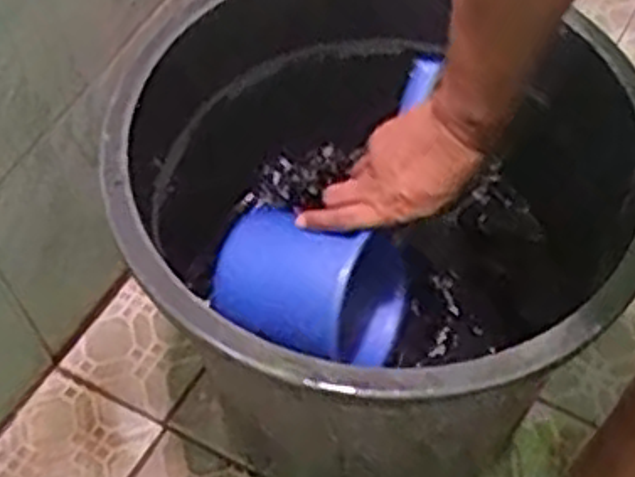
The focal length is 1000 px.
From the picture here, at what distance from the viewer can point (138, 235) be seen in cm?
65.4

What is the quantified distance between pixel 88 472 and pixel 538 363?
52.6cm

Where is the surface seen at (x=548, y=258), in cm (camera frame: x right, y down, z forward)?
(20.8, 1.8, 88.1)

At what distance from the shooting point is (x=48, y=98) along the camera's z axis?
84.6 centimetres

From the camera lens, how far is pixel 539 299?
0.87 meters

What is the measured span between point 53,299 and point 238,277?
254 mm

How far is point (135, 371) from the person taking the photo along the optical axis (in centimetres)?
102.2

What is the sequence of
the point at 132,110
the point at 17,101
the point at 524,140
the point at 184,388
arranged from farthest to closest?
the point at 184,388, the point at 524,140, the point at 17,101, the point at 132,110

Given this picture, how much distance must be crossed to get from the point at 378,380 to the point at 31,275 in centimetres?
45.9

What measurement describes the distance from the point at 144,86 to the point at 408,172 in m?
0.20

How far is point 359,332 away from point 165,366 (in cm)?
23.9

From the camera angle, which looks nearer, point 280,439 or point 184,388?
point 280,439

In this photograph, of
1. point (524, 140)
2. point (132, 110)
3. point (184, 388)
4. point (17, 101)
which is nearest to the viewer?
point (132, 110)

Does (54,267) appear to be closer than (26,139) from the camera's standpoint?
No

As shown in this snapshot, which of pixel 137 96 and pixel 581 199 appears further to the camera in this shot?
pixel 581 199

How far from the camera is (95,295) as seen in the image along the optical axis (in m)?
1.04

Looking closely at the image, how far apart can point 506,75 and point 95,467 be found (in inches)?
22.35

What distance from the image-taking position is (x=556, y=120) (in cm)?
90.5

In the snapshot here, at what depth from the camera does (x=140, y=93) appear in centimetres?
72.7

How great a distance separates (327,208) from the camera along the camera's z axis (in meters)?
0.79

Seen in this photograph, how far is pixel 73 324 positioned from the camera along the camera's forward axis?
3.379ft

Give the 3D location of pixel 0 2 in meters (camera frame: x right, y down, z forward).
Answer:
(-0.224, -0.167, 0.743)

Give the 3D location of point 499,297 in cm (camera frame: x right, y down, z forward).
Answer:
(16.0, 5.2, 86.5)
